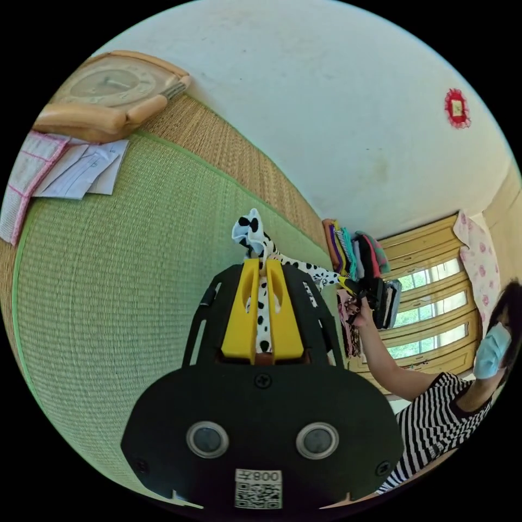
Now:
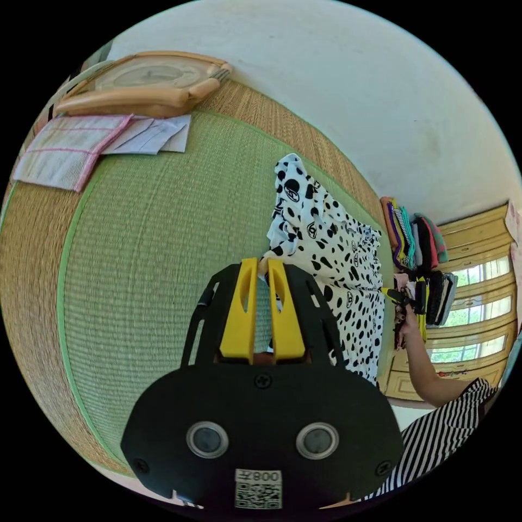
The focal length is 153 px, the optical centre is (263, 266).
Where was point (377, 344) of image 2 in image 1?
hidden
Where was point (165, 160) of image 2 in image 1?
[91, 206]
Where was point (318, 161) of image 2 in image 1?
[261, 192]
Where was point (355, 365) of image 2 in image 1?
hidden
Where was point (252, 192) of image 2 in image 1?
[185, 241]
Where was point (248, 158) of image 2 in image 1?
[183, 197]
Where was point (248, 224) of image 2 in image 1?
[180, 281]
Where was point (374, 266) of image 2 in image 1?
hidden
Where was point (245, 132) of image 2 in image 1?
[184, 164]
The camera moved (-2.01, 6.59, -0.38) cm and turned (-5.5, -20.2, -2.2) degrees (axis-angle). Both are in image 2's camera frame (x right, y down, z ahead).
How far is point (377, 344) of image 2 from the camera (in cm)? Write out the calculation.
In image 1: hidden, so can't triangulate
Estimated depth ≈ 47.5 cm
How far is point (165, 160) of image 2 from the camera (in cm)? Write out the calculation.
In image 1: (91, 206)
Lens distortion: too large to triangulate
Estimated depth ≈ 17.7 cm
